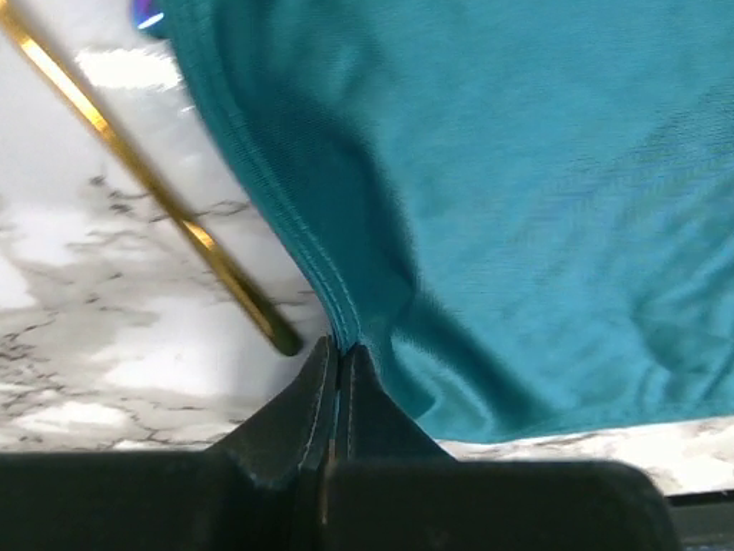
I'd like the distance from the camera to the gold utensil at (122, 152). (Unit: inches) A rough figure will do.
Close to 6 inches.
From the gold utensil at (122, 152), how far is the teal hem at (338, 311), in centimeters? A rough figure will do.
About 8 centimeters apart.
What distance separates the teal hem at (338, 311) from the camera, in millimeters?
Somewhere near 159 millimeters.
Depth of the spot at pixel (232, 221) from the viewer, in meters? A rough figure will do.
It's about 0.18 meters away.
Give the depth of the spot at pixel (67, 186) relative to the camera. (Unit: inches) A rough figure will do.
Close to 6 inches.
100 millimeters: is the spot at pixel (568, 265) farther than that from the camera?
Yes.
